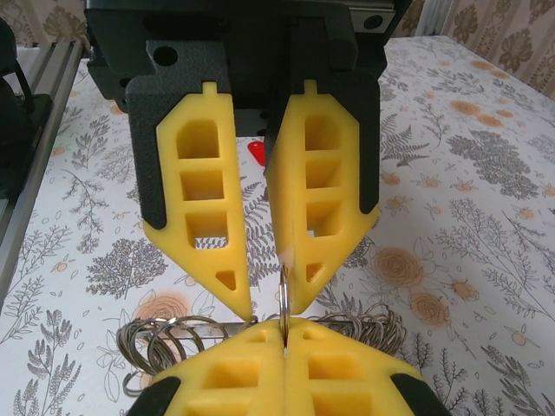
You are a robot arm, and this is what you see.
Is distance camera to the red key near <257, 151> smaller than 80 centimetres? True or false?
True.
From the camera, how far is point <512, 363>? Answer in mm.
Estimated at 235 millimetres.
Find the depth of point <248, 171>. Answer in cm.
I'd estimate 37.0 centimetres.
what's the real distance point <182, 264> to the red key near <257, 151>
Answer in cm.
31.2 centimetres or so.
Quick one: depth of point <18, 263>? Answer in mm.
Close to 277 millimetres.
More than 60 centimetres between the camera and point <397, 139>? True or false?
False.
